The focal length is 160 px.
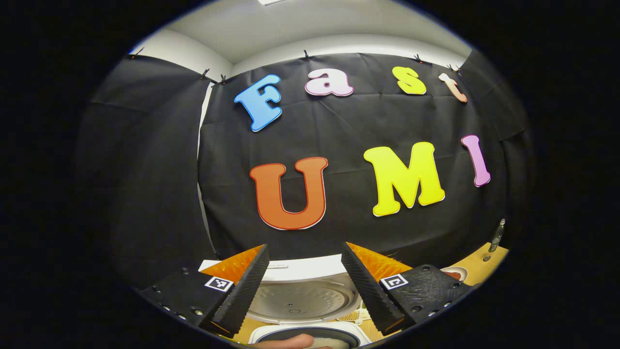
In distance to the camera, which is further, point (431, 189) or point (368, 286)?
point (431, 189)

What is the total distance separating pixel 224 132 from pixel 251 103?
0.217 metres

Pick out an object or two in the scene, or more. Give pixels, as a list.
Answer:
- lid (300, 297)

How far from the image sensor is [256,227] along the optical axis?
600mm

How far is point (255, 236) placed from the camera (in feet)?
1.946

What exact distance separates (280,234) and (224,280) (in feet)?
1.859

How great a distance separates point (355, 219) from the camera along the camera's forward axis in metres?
0.578

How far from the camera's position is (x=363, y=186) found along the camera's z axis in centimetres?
59.3

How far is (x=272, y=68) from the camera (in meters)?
0.672

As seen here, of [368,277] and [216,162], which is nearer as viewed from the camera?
[368,277]

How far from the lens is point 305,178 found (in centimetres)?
61.9

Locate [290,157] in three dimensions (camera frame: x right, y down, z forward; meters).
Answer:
(-0.079, -0.097, 0.636)

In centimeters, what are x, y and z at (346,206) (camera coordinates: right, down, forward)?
(14.6, 12.8, 58.9)

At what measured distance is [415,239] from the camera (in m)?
0.508

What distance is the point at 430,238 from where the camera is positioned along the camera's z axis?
1.607 feet

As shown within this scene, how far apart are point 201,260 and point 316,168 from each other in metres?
0.704

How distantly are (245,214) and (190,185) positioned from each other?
0.971ft

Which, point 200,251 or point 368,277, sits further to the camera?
point 200,251
